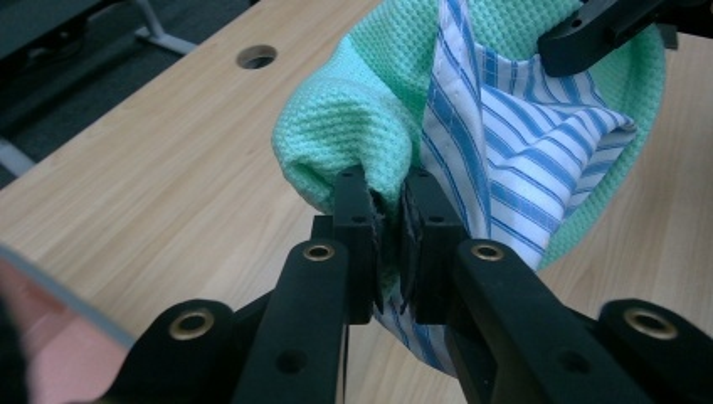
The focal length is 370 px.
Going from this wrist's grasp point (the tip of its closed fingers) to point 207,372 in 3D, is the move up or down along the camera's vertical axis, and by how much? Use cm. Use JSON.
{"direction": "down", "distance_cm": 1.7}

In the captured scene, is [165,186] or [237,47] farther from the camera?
[237,47]

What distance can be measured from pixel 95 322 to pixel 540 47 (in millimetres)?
222

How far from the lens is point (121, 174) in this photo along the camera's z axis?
344 millimetres

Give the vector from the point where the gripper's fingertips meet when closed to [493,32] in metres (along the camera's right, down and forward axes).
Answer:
(0.037, -0.064, 0.011)

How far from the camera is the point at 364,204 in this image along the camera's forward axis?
89 millimetres

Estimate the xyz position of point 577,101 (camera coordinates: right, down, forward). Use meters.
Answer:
(0.086, -0.038, 0.139)

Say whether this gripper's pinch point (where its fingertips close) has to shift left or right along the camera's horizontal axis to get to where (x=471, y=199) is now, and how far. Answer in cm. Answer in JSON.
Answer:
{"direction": "right", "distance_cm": 2.2}

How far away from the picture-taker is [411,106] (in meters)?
0.121

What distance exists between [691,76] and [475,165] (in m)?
0.426

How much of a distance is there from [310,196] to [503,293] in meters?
0.075

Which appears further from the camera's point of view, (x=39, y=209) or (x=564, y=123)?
(x=39, y=209)

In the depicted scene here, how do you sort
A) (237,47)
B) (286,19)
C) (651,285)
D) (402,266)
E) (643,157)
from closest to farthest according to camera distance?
1. (402,266)
2. (651,285)
3. (643,157)
4. (237,47)
5. (286,19)

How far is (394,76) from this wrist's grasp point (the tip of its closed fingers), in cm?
4.9

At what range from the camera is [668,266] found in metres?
0.258

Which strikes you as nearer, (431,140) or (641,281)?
(431,140)

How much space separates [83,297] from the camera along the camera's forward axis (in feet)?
0.902

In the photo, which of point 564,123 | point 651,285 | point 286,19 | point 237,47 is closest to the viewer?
point 564,123

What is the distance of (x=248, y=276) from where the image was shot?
275 millimetres

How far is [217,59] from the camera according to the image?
438 millimetres

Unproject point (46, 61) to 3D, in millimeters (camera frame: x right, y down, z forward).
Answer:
(-1372, -622, 1606)

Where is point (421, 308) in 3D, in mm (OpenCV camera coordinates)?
(15, 25, 83)

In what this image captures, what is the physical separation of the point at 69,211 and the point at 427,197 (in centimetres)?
36.0

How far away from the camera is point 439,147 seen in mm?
104

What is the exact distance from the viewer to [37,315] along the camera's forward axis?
256 millimetres

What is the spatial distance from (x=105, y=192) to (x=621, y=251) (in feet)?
1.422

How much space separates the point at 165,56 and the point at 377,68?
1765 mm
